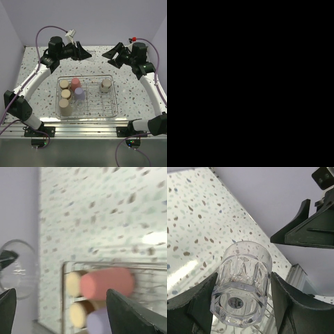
the dish rack near <98, 265> ahead of fingertips along the approach axis - 289 millimetres
the dish rack near <98, 265> lateral offset from jaws - Right 104 millimetres
